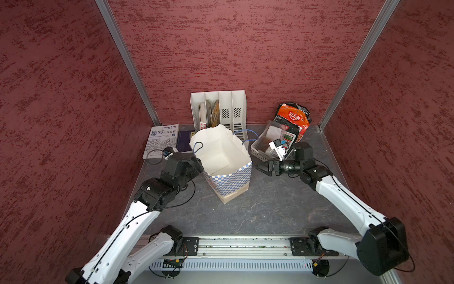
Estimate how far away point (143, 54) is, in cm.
88.8
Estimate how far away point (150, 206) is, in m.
0.433
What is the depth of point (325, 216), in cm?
84.4
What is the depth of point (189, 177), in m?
0.594
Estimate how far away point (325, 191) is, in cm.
54.2
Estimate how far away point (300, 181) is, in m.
0.962
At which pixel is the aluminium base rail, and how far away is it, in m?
(208, 247), 0.766 m
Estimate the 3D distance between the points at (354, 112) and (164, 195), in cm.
104.1
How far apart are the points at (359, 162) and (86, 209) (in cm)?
127.1
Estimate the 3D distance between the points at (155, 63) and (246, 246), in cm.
102.0
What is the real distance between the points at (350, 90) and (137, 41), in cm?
116.9
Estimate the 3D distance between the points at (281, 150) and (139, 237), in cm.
56.1
